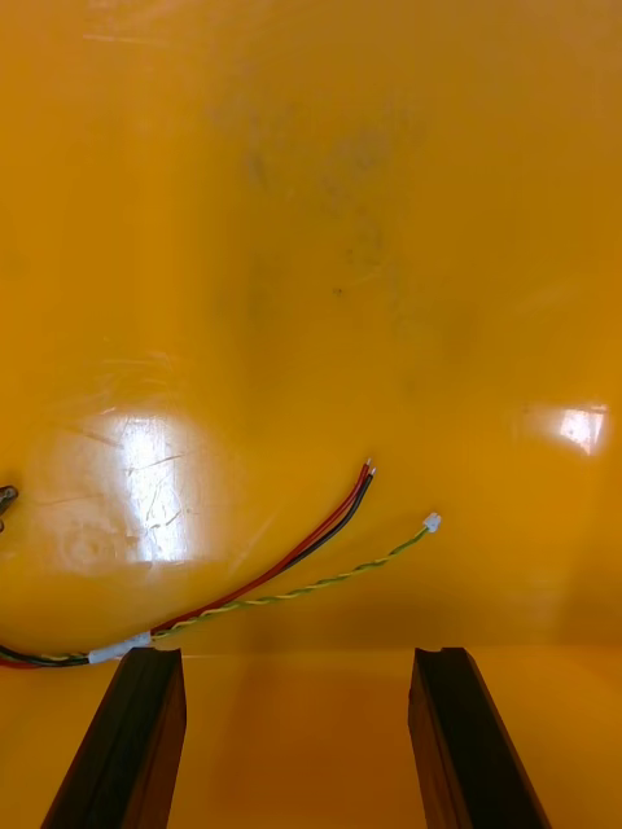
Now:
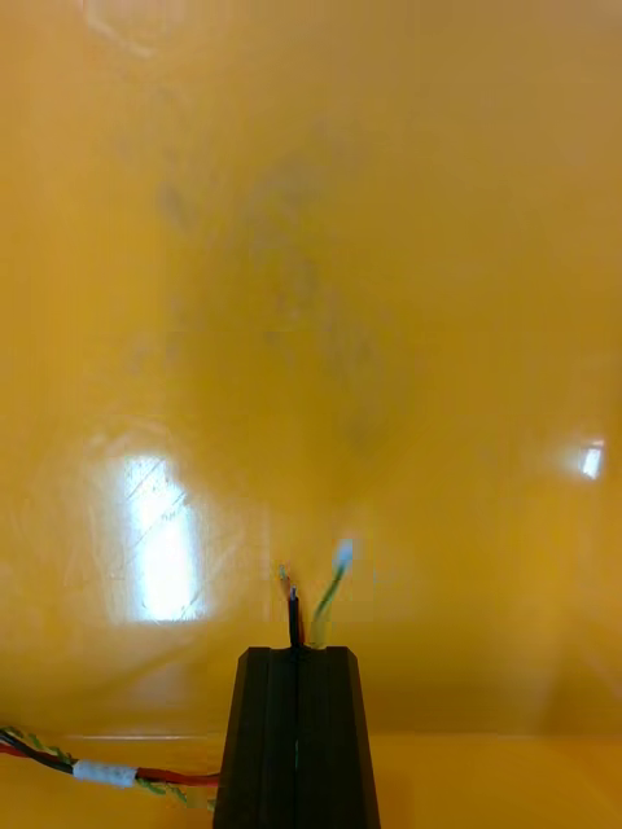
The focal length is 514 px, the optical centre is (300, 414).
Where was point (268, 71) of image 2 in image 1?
[319, 43]
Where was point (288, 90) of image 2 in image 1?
[336, 61]
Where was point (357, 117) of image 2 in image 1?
[396, 88]
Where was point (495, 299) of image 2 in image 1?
[511, 257]
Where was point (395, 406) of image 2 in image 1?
[420, 352]
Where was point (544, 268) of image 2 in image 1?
[555, 230]
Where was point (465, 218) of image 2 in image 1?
[489, 183]
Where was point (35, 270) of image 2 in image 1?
[99, 224]
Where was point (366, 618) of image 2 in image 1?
[387, 543]
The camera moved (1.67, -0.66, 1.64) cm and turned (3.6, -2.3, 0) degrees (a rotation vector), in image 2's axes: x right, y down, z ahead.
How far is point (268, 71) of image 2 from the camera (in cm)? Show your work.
Same point in image 1: (319, 43)
Lens distortion: small
With the camera's turn undone = (319, 43) rotated by (-3.6, 2.3, 0) degrees = (338, 89)
Shift in x = 338 - 268 = 70 px
Pixels from centre = 338 - 300 = 38 px
Depth = (focal length * move right - pixels from centre * move ahead) / shift = (514 * 1.67 - 38 * 1.64) / 70 = (858.38 - 62.32) / 70 = 796.06 / 70 = 11.4 cm
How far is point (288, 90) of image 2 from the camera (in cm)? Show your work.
Same point in image 1: (336, 61)
Lens distortion: small
With the camera's turn undone = (336, 61) rotated by (-3.6, 2.3, 0) degrees = (355, 105)
Shift in x = 355 - 288 = 67 px
Pixels from centre = 355 - 300 = 55 px
Depth = (focal length * move right - pixels from centre * move ahead) / shift = (514 * 1.67 - 55 * 1.64) / 67 = (858.38 - 90.2) / 67 = 768.18 / 67 = 11.5 cm
